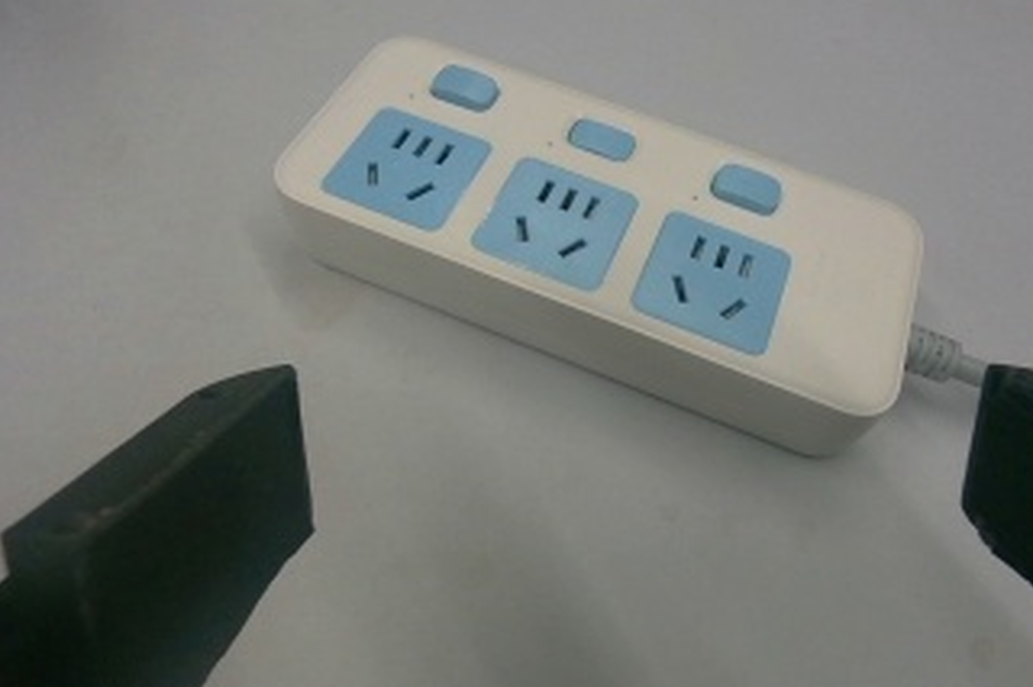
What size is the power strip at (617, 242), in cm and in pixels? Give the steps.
Actual size ≈ 16.4 cm
Endpoints: (306, 126), (904, 350)
Apparent size = √((904 - 306)² + (350 - 126)²) = 639 px
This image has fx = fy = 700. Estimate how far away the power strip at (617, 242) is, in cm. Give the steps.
Distance from the camera = focal length · actual size / apparent size = 700 · 16.4 / 639 = 18.0 cm
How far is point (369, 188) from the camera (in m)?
0.177
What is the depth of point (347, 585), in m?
0.159
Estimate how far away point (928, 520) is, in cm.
17.8
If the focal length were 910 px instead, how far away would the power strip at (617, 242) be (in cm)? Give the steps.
Distance from the camera = focal length · actual size / apparent size = 910 · 16.4 / 639 = 23.4 cm
